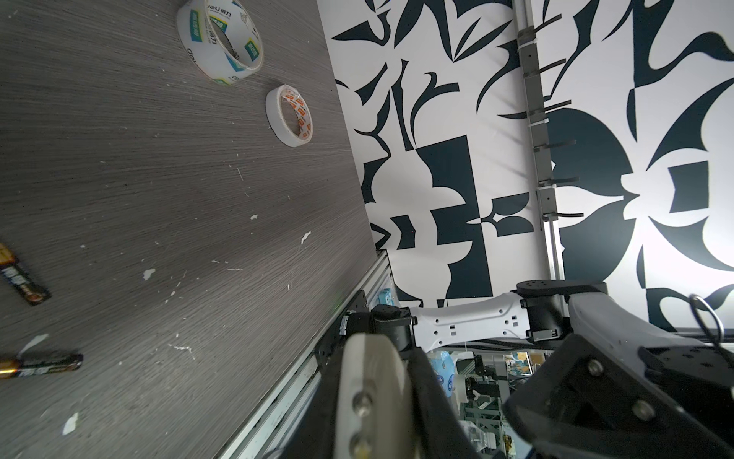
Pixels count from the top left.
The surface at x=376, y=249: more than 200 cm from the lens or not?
no

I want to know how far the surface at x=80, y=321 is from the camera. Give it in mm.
Depth: 195 mm.

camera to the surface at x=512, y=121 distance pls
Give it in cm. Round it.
I'd say 61 cm.

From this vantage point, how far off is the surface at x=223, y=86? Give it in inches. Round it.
Looks like 14 in.

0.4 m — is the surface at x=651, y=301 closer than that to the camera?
no

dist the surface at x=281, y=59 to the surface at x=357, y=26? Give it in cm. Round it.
I get 31 cm.

